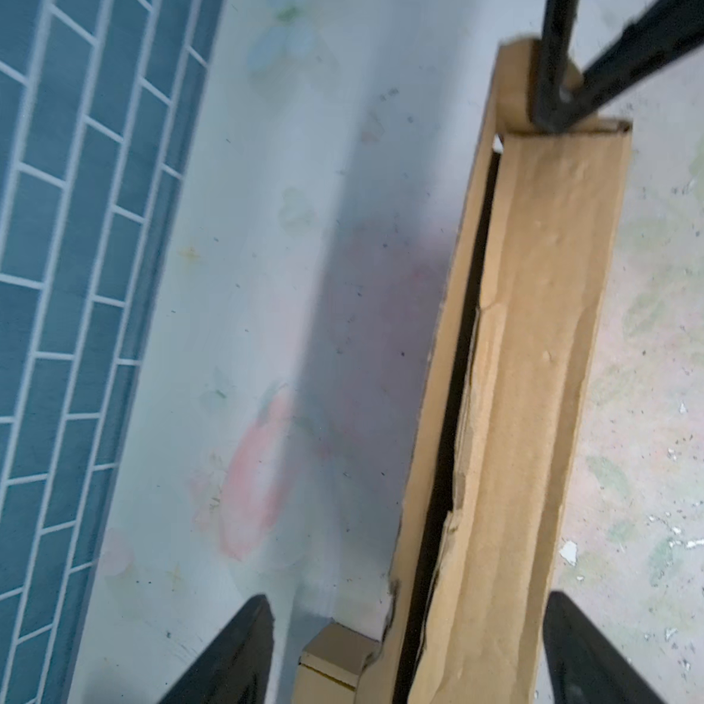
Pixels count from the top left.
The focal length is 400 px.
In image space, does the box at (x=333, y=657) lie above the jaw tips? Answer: No.
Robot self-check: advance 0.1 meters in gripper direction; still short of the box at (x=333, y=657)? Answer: Yes.
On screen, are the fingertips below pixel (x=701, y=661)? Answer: No.
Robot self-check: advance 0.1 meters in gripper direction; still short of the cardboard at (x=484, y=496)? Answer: No.
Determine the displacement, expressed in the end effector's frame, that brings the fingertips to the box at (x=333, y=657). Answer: Left by 5.4 centimeters, then down by 24.7 centimeters, then forward by 13.7 centimeters.
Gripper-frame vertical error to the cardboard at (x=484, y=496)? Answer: Down by 2.7 centimeters.
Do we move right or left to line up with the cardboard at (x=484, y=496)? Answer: Right.
